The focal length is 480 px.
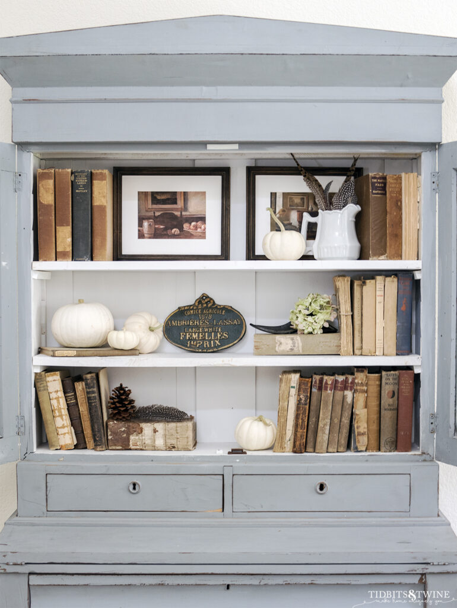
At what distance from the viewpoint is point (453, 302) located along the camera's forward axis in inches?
60.8

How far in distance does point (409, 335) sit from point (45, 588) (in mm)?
1444

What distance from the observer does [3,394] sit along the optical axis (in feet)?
5.17

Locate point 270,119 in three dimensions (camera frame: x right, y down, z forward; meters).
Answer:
(0.13, -0.59, 1.53)

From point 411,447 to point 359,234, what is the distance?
0.78 metres

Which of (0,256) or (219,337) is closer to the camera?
(0,256)

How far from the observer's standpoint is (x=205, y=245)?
1845mm

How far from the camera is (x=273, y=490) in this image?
5.21 ft

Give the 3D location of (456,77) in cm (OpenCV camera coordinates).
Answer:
(94, -94, 197)

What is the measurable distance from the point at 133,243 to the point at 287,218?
0.60 meters

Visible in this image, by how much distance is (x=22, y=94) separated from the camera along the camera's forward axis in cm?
155

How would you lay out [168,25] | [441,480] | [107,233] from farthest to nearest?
[441,480] > [107,233] > [168,25]

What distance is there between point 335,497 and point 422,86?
4.48ft

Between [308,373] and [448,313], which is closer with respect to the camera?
[448,313]

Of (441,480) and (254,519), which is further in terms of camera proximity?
(441,480)

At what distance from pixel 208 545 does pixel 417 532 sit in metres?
0.67

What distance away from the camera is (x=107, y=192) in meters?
1.70

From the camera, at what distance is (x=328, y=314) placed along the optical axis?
170 centimetres

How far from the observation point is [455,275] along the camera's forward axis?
1548mm

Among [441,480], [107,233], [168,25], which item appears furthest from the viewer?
[441,480]

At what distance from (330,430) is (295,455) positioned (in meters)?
0.15

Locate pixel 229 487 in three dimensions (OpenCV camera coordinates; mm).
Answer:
(3, 612, 1590)

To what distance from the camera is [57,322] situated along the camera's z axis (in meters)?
1.71
